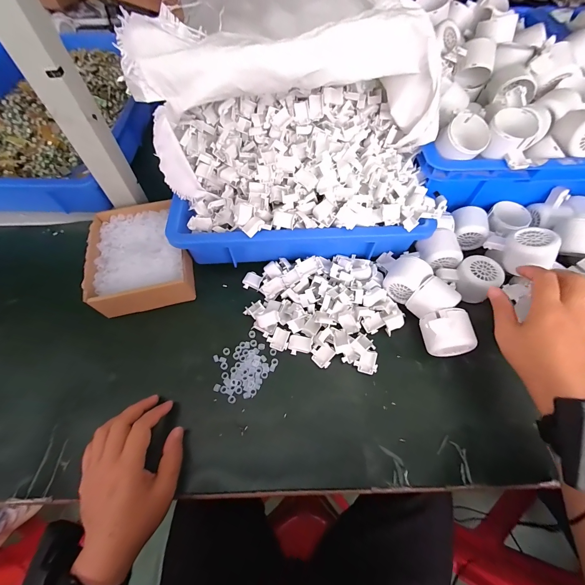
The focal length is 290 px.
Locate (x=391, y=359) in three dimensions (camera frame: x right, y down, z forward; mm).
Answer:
(133, 90, 385)

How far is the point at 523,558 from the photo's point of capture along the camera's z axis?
71.4 centimetres

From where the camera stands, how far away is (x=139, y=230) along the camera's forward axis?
0.45 m

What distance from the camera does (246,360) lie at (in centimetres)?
38.3

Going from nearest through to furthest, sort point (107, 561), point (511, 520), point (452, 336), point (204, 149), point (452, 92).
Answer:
1. point (107, 561)
2. point (452, 336)
3. point (204, 149)
4. point (452, 92)
5. point (511, 520)

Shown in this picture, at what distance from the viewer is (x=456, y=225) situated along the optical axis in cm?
44.8

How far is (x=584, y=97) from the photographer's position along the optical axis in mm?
431

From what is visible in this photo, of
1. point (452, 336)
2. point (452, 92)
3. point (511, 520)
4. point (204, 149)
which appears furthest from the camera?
point (511, 520)

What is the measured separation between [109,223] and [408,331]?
1.579ft

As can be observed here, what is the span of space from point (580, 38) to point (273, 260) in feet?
2.14

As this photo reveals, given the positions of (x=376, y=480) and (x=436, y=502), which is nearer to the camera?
(x=376, y=480)

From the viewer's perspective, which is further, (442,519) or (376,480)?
(442,519)

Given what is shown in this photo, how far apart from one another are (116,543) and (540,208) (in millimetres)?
688

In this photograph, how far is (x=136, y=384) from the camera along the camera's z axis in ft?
1.22

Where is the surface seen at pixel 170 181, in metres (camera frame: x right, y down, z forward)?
(-0.168, -0.153, 0.394)

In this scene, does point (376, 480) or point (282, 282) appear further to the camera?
point (282, 282)

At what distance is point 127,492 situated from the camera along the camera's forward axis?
0.27 m

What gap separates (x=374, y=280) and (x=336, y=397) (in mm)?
174

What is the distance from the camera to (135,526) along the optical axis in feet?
0.89

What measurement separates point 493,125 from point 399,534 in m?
0.63

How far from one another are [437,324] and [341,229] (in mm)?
170

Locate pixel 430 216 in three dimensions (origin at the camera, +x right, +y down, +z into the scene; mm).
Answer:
(190, -104, 393)

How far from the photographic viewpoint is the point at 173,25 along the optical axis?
0.34 meters
